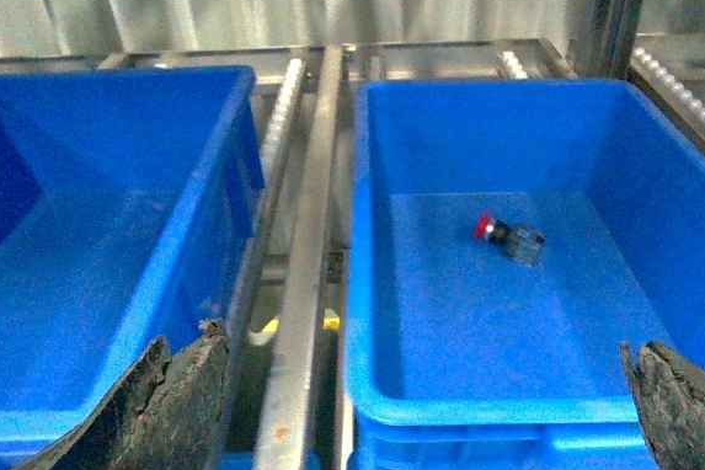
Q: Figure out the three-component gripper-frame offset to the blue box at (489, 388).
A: 8.7 centimetres to the right, then 28.6 centimetres down, then 26.2 centimetres forward
